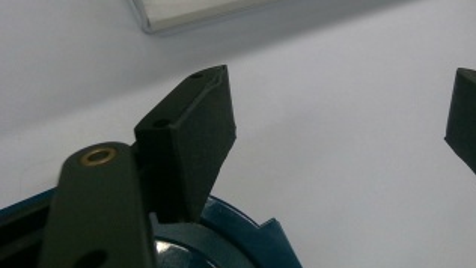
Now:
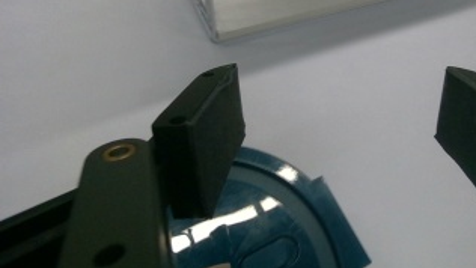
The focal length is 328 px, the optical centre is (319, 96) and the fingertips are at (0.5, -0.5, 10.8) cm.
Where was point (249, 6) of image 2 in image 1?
out of view
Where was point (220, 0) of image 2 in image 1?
out of view
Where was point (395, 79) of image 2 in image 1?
[371, 73]
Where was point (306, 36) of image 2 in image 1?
[263, 24]
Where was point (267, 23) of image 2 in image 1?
[213, 8]
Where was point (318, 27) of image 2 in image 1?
[277, 13]
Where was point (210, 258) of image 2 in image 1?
out of view
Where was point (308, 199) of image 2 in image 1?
[253, 255]
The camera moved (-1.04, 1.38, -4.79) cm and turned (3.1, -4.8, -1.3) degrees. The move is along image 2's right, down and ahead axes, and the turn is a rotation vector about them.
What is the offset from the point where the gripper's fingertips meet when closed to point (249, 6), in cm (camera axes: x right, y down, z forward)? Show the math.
Same point in image 1: out of view, so can't triangulate
Depth: about 33.1 cm
Right of the camera = (x - centre x) * depth / focal length = (249 - 319) * 33.1 / 328 = -7.1 cm
Down from the camera = (y - centre y) * depth / focal length = (6 - 96) * 33.1 / 328 = -9.1 cm
From the fingertips = (right, down, depth) - fingertips = (-7.1, -9.1, 33.1) - (0.5, -0.5, 10.8) = (-7.6, -8.6, 22.3) cm
Would the fingertips close on that exact spot? no
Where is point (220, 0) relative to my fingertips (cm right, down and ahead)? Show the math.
Same point in image 1: out of view, so can't triangulate
Depth: about 32.9 cm
Right of the camera = (x - centre x) * depth / focal length = (220 - 319) * 32.9 / 328 = -9.9 cm
Down from the camera = (y - centre y) * depth / focal length = (0 - 96) * 32.9 / 328 = -9.6 cm
From the fingertips = (right, down, depth) - fingertips = (-9.9, -9.6, 32.9) - (0.5, -0.5, 10.8) = (-10.4, -9.1, 22.1) cm
Would the fingertips close on that exact spot? no
